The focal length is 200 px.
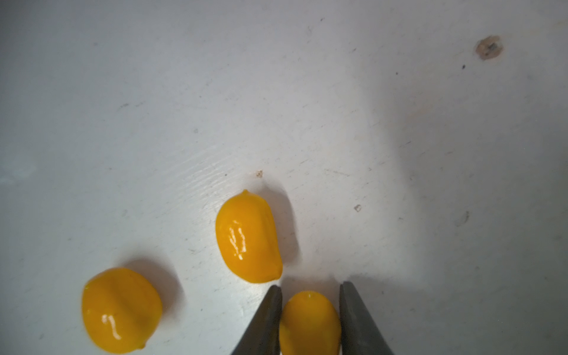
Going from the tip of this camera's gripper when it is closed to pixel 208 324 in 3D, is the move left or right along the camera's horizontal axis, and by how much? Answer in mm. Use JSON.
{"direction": "left", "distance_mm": 45}

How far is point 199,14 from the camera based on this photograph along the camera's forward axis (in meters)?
0.106

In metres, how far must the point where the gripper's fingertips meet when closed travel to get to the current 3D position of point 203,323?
0.050

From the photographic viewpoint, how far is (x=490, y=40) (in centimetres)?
9.1

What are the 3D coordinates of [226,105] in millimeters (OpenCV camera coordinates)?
(-32, -36, 103)

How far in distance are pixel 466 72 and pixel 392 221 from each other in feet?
0.240

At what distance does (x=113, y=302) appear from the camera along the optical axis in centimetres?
8.5

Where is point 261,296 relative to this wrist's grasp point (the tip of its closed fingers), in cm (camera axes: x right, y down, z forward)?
(-1.9, 0.2, 0.2)

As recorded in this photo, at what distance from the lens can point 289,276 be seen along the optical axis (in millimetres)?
95

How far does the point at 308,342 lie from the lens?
0.247ft

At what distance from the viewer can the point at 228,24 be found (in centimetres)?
10.4

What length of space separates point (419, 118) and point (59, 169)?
0.191 meters

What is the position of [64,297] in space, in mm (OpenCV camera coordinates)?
(-121, 58, 106)

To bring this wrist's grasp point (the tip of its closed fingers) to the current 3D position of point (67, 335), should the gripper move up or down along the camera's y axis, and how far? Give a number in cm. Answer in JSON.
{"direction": "down", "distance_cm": 2.5}

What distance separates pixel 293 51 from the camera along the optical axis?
100 mm

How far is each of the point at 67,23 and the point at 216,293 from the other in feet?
0.537

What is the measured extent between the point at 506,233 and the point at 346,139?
0.078 metres

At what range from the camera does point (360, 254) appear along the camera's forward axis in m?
0.092

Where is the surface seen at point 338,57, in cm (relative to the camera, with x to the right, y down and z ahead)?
(2.4, -5.6, 9.8)

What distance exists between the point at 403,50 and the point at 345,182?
6.5cm

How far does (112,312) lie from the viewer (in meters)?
0.084

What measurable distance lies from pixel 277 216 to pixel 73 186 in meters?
0.115
